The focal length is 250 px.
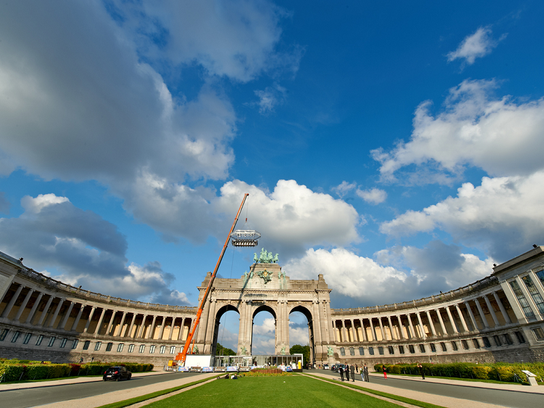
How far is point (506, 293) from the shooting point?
143ft

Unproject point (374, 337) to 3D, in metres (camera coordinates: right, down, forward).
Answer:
(28.37, 37.36, 69.98)

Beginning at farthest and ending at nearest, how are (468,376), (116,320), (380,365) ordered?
(116,320)
(380,365)
(468,376)

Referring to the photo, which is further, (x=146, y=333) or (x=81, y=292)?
(x=146, y=333)

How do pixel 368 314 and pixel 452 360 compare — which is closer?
pixel 452 360

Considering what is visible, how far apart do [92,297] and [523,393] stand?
249ft

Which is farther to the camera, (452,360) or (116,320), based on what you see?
(116,320)

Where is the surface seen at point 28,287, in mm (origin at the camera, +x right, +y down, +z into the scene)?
(-46366, 16187, 48218)

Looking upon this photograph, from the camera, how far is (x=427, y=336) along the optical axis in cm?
6386

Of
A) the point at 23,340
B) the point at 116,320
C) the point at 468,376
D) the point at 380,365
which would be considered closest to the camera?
the point at 468,376

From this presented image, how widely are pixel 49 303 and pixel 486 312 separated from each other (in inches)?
3629

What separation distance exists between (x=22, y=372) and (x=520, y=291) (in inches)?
2650

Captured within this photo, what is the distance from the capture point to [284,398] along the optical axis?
16.7 m

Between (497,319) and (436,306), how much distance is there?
12046mm

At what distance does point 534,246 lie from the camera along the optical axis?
39129 mm

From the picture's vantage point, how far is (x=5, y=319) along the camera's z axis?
4364 cm

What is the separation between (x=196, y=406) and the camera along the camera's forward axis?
44.1 feet

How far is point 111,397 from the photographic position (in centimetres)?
1624

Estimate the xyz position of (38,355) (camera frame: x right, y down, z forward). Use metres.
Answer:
(-45.18, 29.46, 48.85)

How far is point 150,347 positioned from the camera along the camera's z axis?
66071mm

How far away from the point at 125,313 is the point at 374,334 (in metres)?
67.7

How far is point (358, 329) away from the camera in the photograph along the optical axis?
75547 millimetres

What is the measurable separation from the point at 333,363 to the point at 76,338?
6171cm
